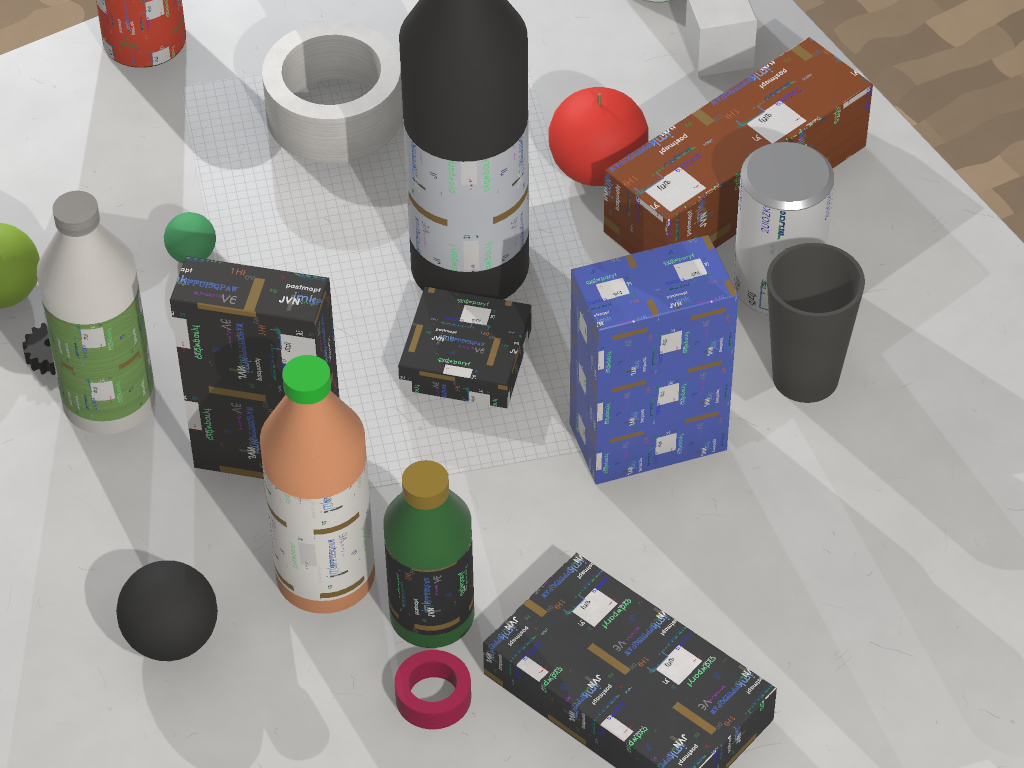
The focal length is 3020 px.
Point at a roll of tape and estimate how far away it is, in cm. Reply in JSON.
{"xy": [429, 669], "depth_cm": 200.0}
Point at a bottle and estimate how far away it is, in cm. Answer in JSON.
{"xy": [317, 493], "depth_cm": 193.8}
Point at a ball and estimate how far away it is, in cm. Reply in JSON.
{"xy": [189, 236], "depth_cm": 221.4}
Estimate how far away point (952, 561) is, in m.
2.064
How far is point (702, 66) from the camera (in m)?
2.353
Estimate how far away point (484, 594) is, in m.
2.050
